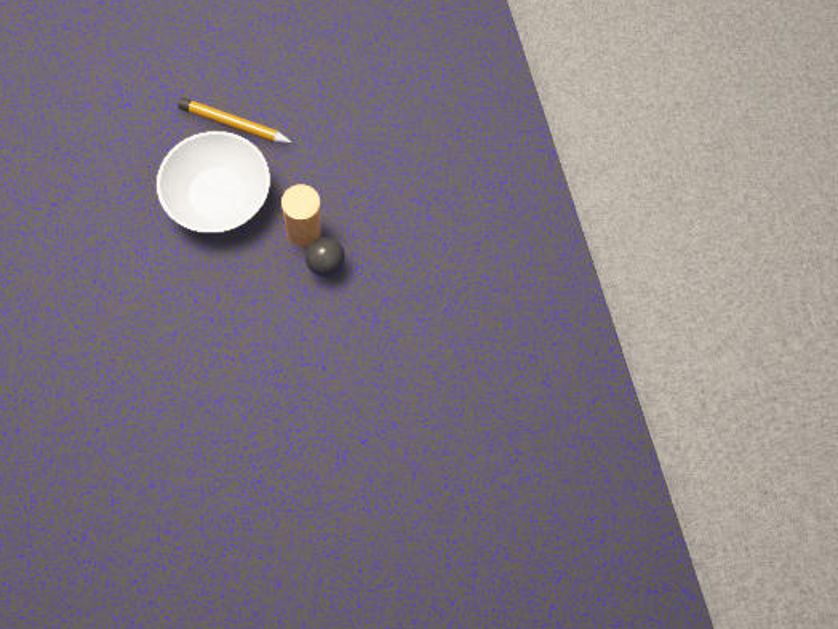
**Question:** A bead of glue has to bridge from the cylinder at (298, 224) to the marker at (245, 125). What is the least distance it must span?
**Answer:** 8.3cm

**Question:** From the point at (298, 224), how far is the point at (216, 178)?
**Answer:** 12.9cm

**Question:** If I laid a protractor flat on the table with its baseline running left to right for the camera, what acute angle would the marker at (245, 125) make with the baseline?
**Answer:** 20°

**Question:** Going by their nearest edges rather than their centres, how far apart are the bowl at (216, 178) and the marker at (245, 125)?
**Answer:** 2.9cm

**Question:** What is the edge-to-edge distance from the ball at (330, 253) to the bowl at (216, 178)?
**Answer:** 6.2cm

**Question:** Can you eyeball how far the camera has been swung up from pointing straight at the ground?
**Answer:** 18°

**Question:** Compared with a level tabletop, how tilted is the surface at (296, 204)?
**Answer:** 0°

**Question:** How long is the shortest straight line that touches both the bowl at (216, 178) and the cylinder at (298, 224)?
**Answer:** 2.5cm

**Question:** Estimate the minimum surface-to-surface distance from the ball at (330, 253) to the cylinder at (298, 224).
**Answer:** 0.5cm

